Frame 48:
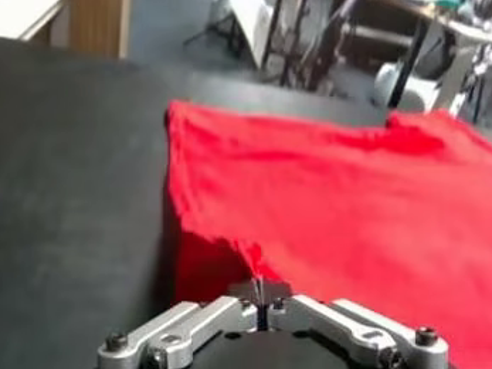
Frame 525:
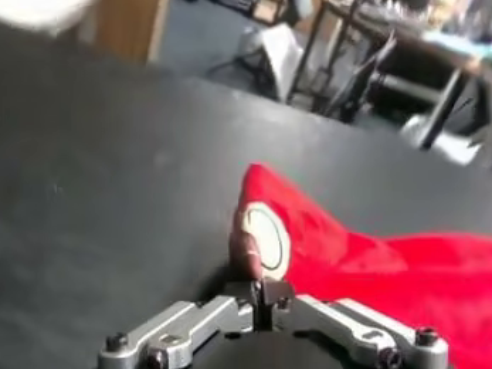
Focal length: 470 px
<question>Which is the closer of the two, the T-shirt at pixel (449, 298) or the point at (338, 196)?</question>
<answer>The T-shirt at pixel (449, 298).</answer>
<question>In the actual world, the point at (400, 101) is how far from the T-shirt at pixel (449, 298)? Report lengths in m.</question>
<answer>Approx. 3.884 metres.</answer>
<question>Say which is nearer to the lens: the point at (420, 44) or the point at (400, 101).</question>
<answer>The point at (420, 44).</answer>
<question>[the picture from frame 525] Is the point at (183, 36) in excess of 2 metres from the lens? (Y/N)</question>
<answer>Y.</answer>
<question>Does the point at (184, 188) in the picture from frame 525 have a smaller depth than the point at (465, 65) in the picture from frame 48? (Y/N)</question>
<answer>Y.</answer>
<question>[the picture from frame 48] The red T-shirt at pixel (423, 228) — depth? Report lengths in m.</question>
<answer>Approx. 0.439 metres.</answer>
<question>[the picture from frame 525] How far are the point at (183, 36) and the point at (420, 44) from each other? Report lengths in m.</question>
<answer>Approx. 2.494 metres.</answer>
